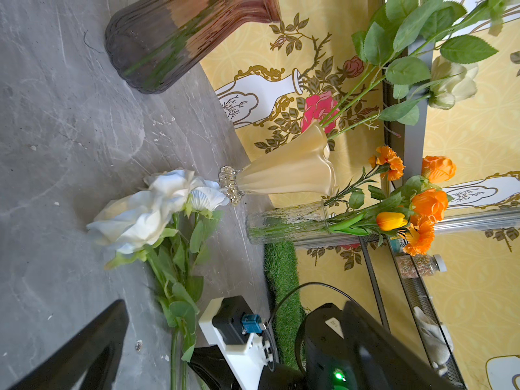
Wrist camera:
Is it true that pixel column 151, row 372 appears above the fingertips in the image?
no
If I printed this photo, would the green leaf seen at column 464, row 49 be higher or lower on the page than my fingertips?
higher
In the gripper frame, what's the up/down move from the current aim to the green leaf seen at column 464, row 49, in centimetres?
11.2 up
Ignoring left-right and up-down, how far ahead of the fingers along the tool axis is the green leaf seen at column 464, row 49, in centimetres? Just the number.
25.5
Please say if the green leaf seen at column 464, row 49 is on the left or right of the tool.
right
